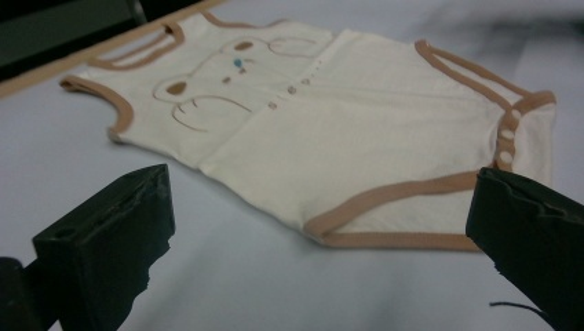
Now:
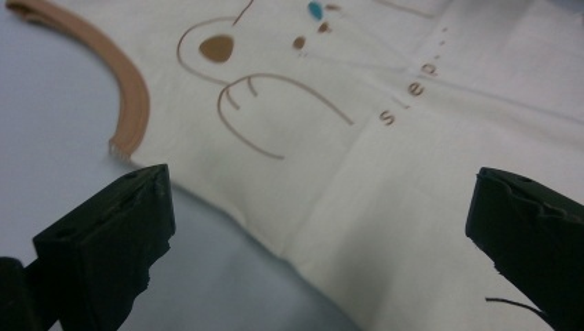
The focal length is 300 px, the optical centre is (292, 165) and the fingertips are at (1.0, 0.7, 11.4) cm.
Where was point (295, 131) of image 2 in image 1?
[216, 119]
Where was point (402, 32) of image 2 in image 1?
[291, 66]
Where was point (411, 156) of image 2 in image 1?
[283, 121]
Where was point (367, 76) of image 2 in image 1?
[263, 89]
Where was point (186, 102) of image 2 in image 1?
[154, 113]
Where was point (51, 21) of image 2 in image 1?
[83, 87]
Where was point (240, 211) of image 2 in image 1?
[176, 152]
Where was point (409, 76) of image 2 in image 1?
[290, 85]
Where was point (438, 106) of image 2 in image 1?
[306, 97]
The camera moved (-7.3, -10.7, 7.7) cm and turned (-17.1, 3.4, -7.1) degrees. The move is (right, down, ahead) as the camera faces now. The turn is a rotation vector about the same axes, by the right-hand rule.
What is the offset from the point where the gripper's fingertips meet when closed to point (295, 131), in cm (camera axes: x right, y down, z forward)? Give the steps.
In image 1: (216, 119)
Lens distortion: small
With the camera's turn undone = (216, 119) rotated by (17.1, -3.4, 7.1) degrees = (201, 6)
Parallax in y = 6 - 131 = -125 px
Pixels from centre = 6 - 165 = -159 px
Depth = (focal length × move down - pixels from centre × move ahead) / parallax = (300 × (-10.7) - (-159) × 7.7) / (-125) = (-3210 - (-1224.3)) / (-125) = -1985.7 / (-125) = 15.9 cm
Right of the camera = (x - centre x) × depth / focal length = (295 - 292) × 15.9 / 300 = 0.2 cm
Down from the camera = (y - centre y) × depth / focal length = (131 - 165) × 15.9 / 300 = -1.8 cm
Offset = (right, down, depth) - fingertips = (0.2, -1.8, 15.9) - (1.0, 0.7, 11.4) = (-0.8, -2.5, 4.5) cm
Between the fingers? no
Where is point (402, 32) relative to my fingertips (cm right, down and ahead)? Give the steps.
In image 1: (291, 66)
Lens distortion: small
With the camera's turn undone = (291, 66) rotated by (17.1, -3.4, 7.1) degrees = (292, -48)
Parallax in x = 292 - 402 = -110 px
Pixels from centre = 292 - 292 = 0 px
Depth = (focal length × move right - pixels from centre × move ahead) / parallax = (300 × (-7.3) - 0 × 7.7) / (-110) = (-2190 - 0) / (-110) = -2190 / (-110) = 19.9 cm
Right of the camera = (x - centre x) × depth / focal length = (402 - 292) × 19.9 / 300 = 7.3 cm
Down from the camera = (y - centre y) × depth / focal length = (32 - 165) × 19.9 / 300 = -8.8 cm
Offset = (right, down, depth) - fingertips = (7.3, -8.8, 19.9) - (1.0, 0.7, 11.4) = (6.3, -9.5, 8.5) cm
Between the fingers? no
